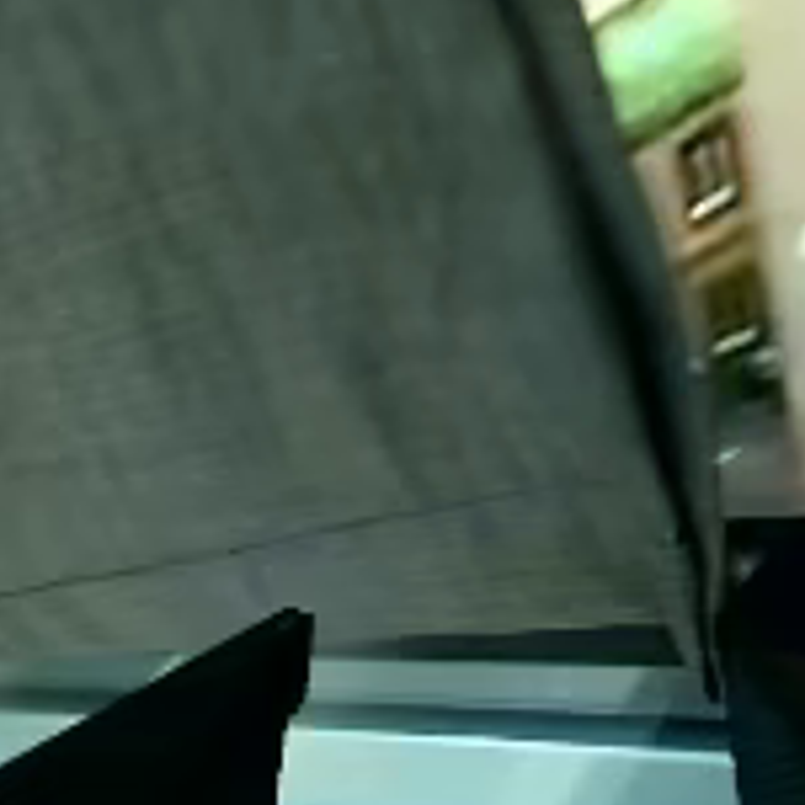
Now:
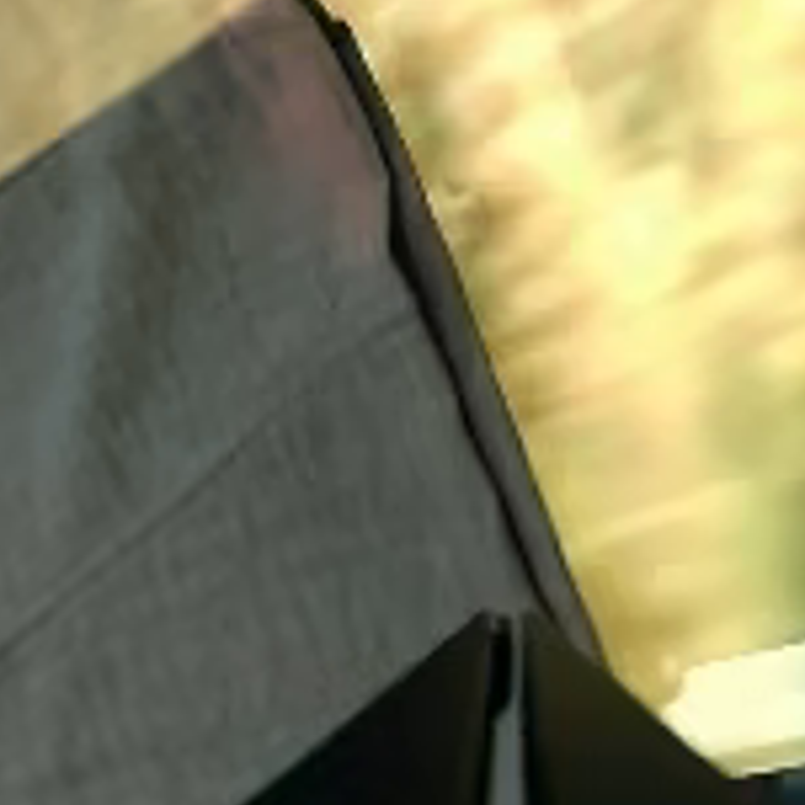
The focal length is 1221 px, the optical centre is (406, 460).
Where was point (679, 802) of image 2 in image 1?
on the gripper
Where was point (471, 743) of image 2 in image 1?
on the gripper
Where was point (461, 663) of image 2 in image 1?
on the gripper
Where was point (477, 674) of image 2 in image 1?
on the gripper
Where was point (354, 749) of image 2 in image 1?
on the gripper
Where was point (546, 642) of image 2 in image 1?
on the gripper
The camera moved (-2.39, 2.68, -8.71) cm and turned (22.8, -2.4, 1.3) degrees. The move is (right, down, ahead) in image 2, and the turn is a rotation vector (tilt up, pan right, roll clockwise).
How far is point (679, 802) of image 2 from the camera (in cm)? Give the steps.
In image 1: it moves with the camera, so can't triangulate
Depth by eye: about 10.9 cm
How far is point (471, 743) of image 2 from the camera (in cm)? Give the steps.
In image 1: it moves with the camera, so can't triangulate
Depth by eye: about 12.6 cm
